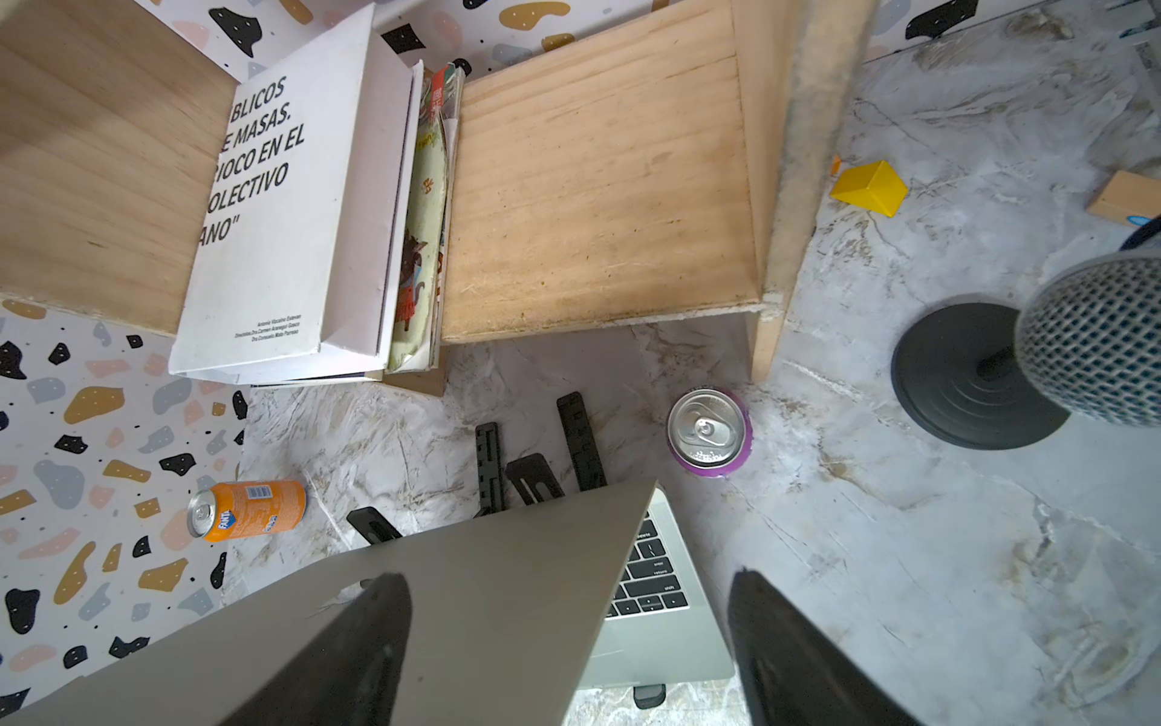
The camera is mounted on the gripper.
The span of the purple can at (707,427) from edge to edge is 0.059 m.
The distance between the camera and the orange can at (236,510) comes out to 0.498 m.
In camera coordinates, the purple can at (707,427) has a depth of 0.296 m.
